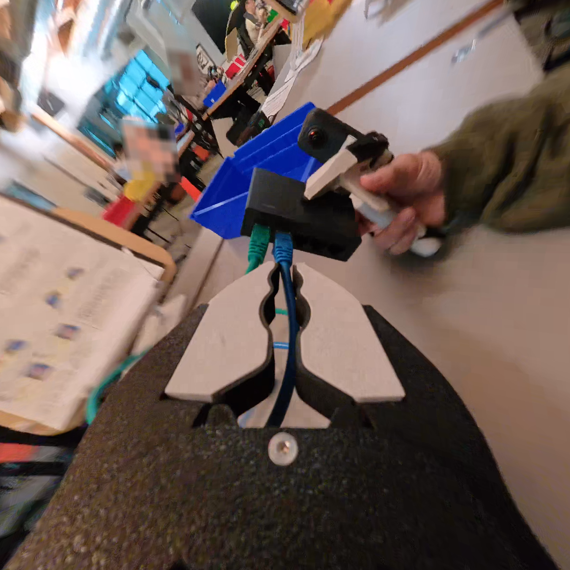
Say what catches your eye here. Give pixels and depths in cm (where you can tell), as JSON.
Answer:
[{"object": "blue cord", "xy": [292, 324]}, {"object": "green plug", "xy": [258, 243], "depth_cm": 14.9}, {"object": "instruction board", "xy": [61, 308], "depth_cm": 39.2}, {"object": "black switch", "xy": [287, 200], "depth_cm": 16.4}, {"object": "blue bin", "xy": [234, 197]}, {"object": "grey table", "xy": [462, 339], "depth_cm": 20.3}]

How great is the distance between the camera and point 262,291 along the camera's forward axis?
10.2 cm

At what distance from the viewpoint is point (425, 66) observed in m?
0.45

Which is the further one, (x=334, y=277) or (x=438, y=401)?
(x=334, y=277)

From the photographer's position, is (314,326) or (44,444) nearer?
(314,326)

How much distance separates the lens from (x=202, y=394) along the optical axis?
0.06 meters

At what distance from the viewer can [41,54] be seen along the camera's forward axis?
369.4 cm

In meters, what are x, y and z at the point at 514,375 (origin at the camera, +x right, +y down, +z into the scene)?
(0.166, 0.066, 0.173)

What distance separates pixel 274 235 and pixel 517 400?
20.3 cm

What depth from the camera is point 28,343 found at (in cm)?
36.6

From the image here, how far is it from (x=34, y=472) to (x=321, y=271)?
2103 mm

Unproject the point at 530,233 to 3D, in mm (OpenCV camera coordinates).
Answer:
(218, -46, 212)

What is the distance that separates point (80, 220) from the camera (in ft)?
1.44

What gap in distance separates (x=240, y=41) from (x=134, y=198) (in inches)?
128.02

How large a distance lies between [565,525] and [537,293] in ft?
0.48

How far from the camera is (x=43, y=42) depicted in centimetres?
354.7

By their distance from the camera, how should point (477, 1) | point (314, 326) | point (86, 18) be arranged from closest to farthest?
point (314, 326) → point (477, 1) → point (86, 18)

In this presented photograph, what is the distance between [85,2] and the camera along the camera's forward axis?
14.932ft
